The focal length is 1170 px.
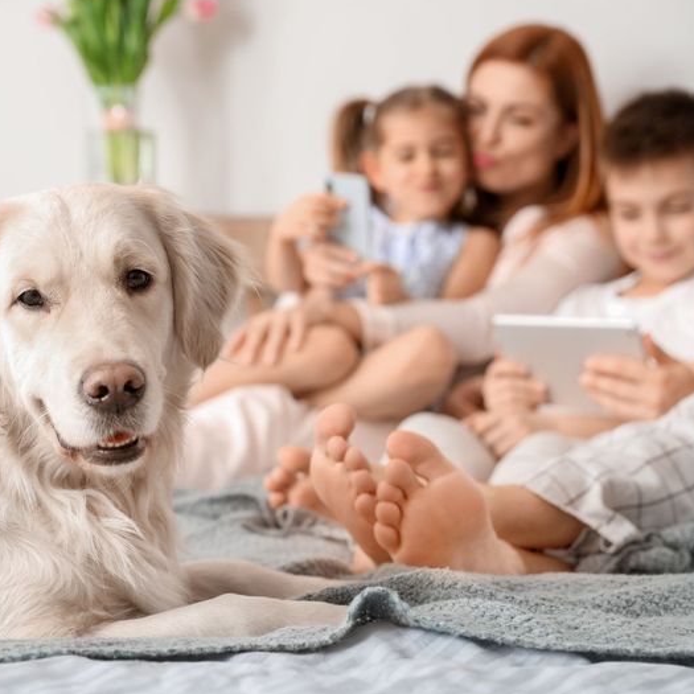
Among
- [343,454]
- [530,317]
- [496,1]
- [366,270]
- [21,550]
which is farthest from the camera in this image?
[496,1]

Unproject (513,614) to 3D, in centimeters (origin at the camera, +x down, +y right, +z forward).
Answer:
(26, 16, 112)

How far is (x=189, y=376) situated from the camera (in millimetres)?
1433

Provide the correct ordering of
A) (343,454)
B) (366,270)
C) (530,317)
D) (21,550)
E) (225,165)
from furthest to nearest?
(225,165) > (366,270) > (530,317) > (343,454) > (21,550)

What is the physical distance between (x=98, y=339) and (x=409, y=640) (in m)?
0.43

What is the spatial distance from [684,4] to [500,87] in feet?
1.51

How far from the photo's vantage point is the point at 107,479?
1316 millimetres

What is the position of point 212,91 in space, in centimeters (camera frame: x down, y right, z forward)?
(-74, -39, 341)

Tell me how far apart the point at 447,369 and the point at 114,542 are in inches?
43.6

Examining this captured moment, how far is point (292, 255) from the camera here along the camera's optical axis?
2644mm

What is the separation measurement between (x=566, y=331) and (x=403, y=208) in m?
0.76

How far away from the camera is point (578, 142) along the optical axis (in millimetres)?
2643

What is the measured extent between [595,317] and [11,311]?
138 cm

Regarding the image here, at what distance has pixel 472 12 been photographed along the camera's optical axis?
9.56 feet

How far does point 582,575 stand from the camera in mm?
1434

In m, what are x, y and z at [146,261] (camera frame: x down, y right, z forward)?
(-0.10, -0.22, 1.30)

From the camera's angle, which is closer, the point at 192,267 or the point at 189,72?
the point at 192,267

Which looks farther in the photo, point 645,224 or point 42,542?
point 645,224

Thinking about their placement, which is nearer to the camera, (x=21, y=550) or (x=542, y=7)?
(x=21, y=550)

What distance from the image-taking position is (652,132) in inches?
87.2

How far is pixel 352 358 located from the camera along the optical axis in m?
2.30

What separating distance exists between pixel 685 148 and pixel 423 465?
110 centimetres

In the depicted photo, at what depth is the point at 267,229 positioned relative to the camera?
321 cm
